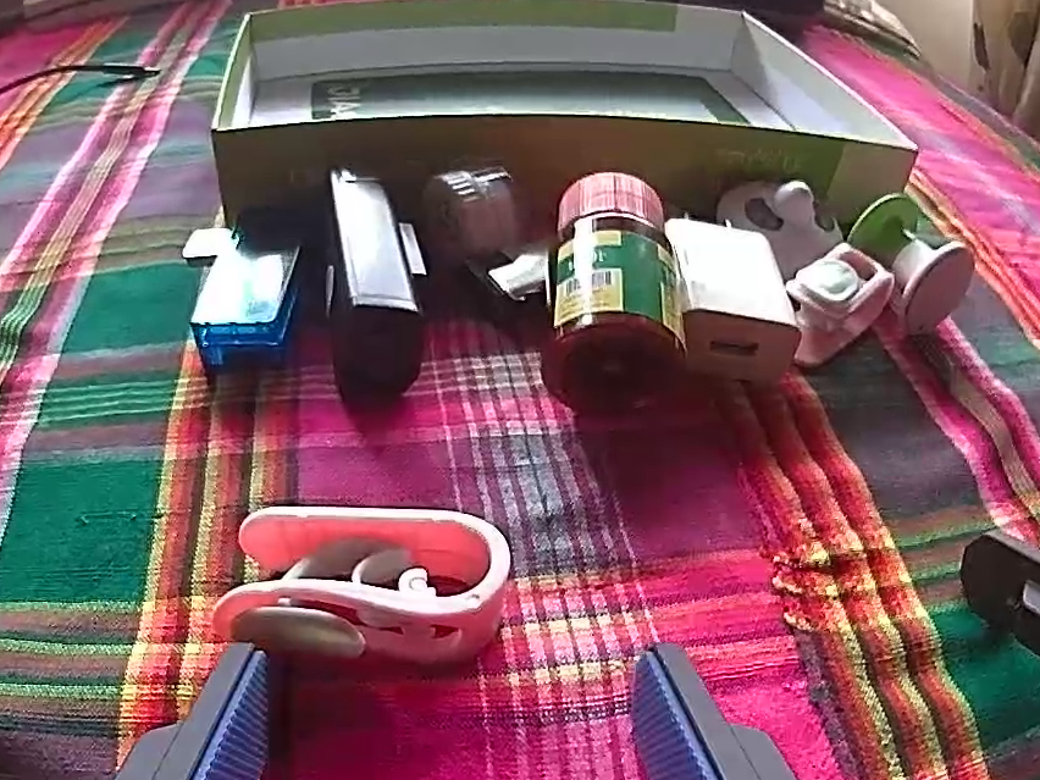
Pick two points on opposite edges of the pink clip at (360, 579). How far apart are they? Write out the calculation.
Real size ≈ 2.5 cm
Endpoints: (356, 655), (365, 508)
Size in the image = √((365 - 356)² + (655 - 508)²) = 147 px
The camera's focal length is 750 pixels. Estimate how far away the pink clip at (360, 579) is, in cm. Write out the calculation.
Distance from the camera = focal length × real size / size in the image = 750 × 2.5 / 147 = 12.8 cm
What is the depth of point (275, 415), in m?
0.169
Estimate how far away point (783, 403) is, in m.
0.177
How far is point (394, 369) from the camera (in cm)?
16.8
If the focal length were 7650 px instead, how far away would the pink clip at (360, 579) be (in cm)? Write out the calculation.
Distance from the camera = focal length × real size / size in the image = 7650 × 2.5 / 147 = 130.1 cm
